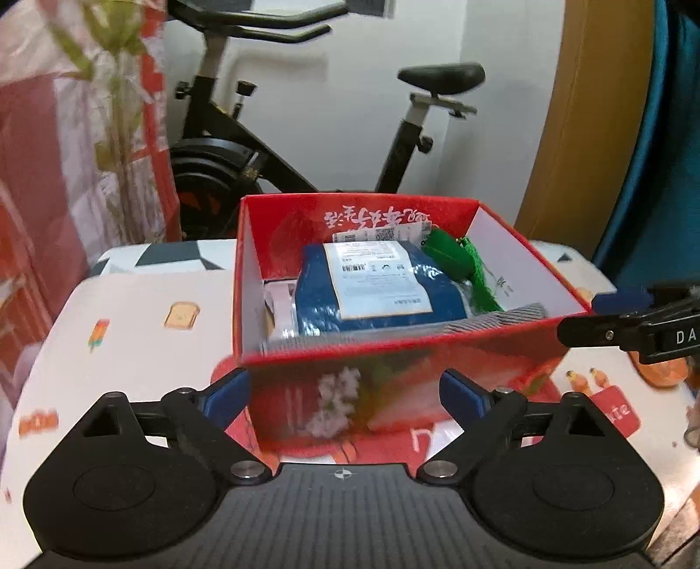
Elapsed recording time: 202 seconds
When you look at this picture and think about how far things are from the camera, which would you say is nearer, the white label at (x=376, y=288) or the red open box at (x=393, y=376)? Going with the red open box.
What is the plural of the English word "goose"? Geese
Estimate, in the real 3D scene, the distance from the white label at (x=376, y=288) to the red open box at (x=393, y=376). roughly 127 millimeters
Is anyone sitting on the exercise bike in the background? No, nobody is sitting on the exercise bike.
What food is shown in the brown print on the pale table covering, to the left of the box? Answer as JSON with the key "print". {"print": "slice of bread"}
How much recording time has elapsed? The elapsed recording time is 202 seconds.
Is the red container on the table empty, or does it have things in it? The red container has things in it.
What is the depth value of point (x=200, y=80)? It's about 645 millimeters away.
